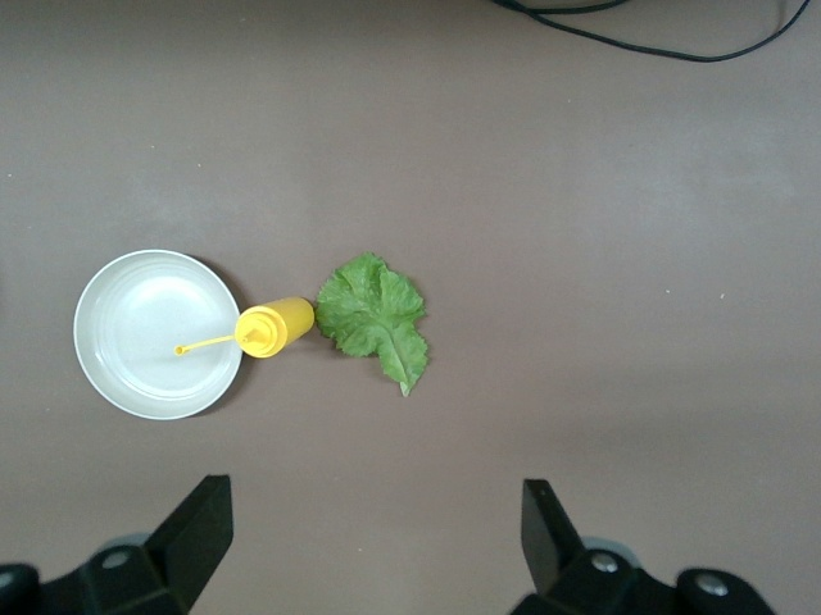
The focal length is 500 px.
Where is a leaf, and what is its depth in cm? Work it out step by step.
Location: (368, 304)
Edges: (328, 280), (427, 351)
Size in the image = √((427 - 328)² + (351 - 280)²) = 122 px
True size ≈ 14.2 cm
Depth = focal length × true size / size in the image = 500 × 14.2 / 122 = 58.2 cm
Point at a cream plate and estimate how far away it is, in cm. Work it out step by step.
Location: (155, 300)
Edges: (149, 250), (164, 419)
Size in the image = √((164 - 149)² + (419 - 250)²) = 170 px
True size ≈ 19.9 cm
Depth = focal length × true size / size in the image = 500 × 19.9 / 170 = 58.5 cm
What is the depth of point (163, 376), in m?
0.592
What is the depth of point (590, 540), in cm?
60.9
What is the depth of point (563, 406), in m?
0.596
